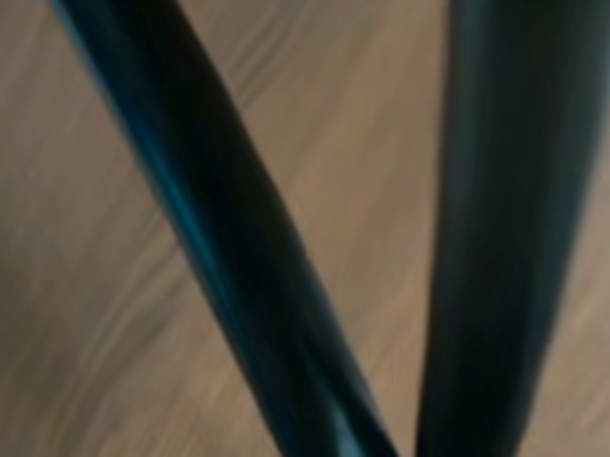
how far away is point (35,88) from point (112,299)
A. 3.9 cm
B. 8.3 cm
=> B. 8.3 cm
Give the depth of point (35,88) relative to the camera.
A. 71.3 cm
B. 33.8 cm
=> B. 33.8 cm
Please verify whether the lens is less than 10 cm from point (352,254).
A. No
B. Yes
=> A. No
